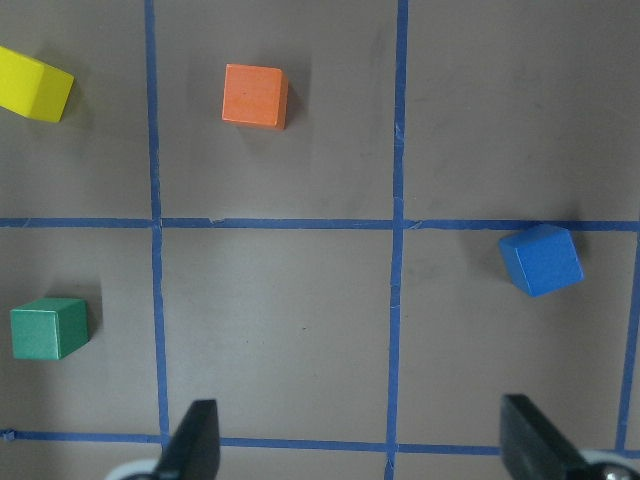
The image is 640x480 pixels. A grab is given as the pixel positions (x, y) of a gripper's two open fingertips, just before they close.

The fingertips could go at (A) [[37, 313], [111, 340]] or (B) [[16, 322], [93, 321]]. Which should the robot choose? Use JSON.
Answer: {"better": "B", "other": "finger_hits_object"}

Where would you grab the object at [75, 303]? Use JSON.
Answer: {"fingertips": [[21, 300], [91, 347]]}

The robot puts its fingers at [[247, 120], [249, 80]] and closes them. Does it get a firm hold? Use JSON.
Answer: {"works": false, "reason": "too_narrow"}

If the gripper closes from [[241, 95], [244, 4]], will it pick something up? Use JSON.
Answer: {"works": false, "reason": "finger_hits_object"}

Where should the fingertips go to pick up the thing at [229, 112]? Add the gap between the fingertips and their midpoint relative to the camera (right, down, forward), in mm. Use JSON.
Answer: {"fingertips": [[221, 97], [296, 105]], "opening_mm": 71, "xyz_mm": [-59, -129, 430]}

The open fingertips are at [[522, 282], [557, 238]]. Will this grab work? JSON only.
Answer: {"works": false, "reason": "too_narrow"}

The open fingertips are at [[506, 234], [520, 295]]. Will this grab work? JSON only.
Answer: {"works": true}

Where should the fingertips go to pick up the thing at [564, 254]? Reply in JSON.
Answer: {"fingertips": [[493, 276], [580, 238]]}

